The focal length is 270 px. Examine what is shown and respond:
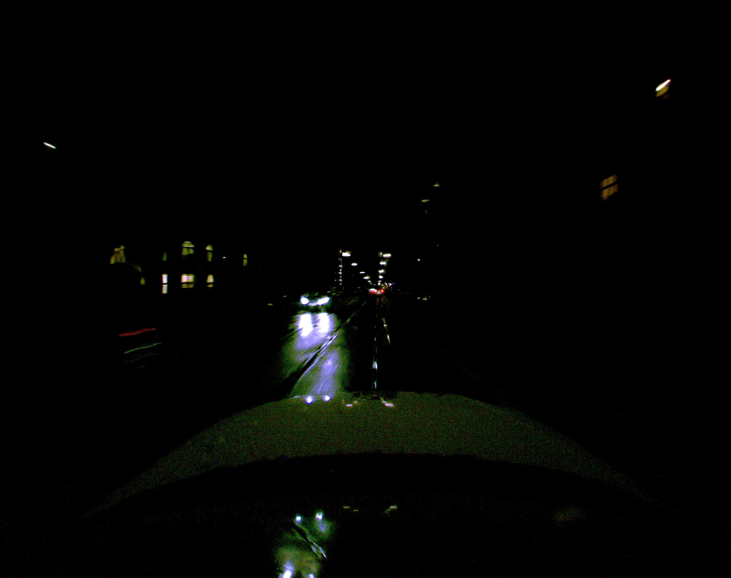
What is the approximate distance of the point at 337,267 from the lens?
199 feet

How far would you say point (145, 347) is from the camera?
500cm

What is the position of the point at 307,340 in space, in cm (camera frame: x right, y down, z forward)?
(-187, 154, 808)

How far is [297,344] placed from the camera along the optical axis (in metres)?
7.45

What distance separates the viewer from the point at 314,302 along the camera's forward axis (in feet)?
68.9

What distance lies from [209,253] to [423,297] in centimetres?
2539

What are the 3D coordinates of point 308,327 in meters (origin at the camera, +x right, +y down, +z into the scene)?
(-2.50, 1.60, 11.08)

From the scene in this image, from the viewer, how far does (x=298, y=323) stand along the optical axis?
12284 millimetres

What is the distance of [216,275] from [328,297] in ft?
63.4

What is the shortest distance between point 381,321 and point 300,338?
4883 millimetres

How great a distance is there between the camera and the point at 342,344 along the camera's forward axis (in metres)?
7.65

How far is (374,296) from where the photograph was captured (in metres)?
59.6

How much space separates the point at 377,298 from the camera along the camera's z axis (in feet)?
195

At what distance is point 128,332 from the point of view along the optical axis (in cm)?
470

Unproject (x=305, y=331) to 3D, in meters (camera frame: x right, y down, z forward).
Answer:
(-2.38, 1.57, 9.93)
